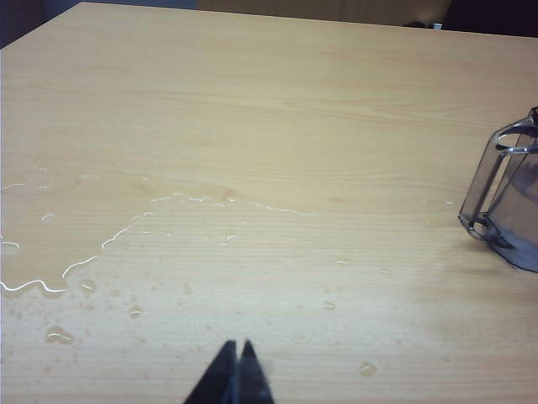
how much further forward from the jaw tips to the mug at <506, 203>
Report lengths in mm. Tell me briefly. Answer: 181 mm forward.
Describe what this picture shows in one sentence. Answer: A light wooden table has water spilled on its left side and scattered droplets, with a clear container with a handle partly visible at the right edge and dark gripper tips at the bottom.
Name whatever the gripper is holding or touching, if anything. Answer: Nothing visible
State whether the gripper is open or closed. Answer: Closed, or nearly so
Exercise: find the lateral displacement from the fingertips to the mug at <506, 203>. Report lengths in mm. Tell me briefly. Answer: Maybe 175 mm to the right.
